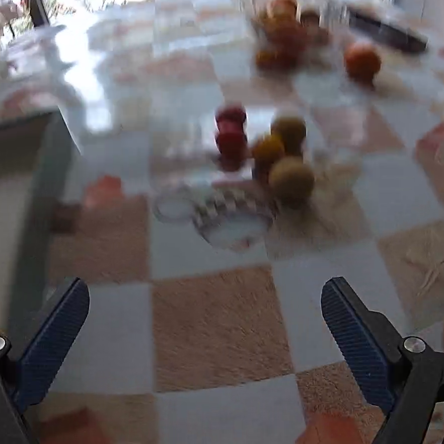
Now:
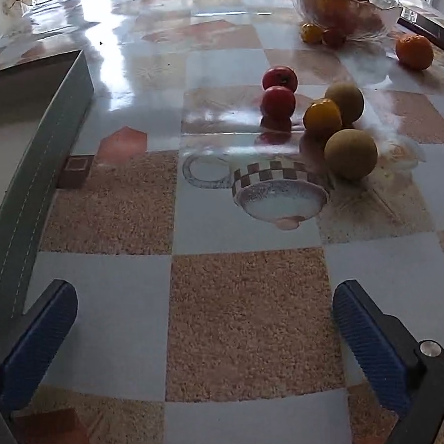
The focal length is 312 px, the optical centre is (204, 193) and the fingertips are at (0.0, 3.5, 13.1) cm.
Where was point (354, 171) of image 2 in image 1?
[296, 195]
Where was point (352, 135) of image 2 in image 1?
[290, 164]
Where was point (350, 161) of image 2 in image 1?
[289, 188]
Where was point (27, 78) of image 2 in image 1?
[12, 134]
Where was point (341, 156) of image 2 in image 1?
[282, 185]
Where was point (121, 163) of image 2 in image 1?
[102, 207]
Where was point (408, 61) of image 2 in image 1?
[356, 73]
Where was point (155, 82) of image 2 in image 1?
[125, 127]
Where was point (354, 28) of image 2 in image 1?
[303, 47]
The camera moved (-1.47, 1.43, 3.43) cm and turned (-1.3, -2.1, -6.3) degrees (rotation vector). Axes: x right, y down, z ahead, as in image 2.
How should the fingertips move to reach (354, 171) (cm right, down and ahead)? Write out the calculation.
Same point in image 1: (296, 195)
Lens distortion: too large to triangulate
Depth by eye ≈ 13.9 cm
Right of the camera ≈ 7.3 cm
Down from the camera ≈ -1.1 cm
From the fingertips = (right, down, depth) − fingertips = (7.3, -1.1, 13.9) − (0.0, 3.5, 13.1) = (7.3, -4.6, 0.8) cm
Between the fingers? no
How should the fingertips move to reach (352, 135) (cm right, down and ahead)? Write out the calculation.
Same point in image 1: (290, 164)
Lens distortion: too large to triangulate
Depth by eye ≈ 13.9 cm
Right of the camera ≈ 7.2 cm
Down from the camera ≈ -2.9 cm
From the fingertips = (right, down, depth) − fingertips = (7.2, -2.9, 13.9) − (0.0, 3.5, 13.1) = (7.2, -6.4, 0.8) cm
Between the fingers? no
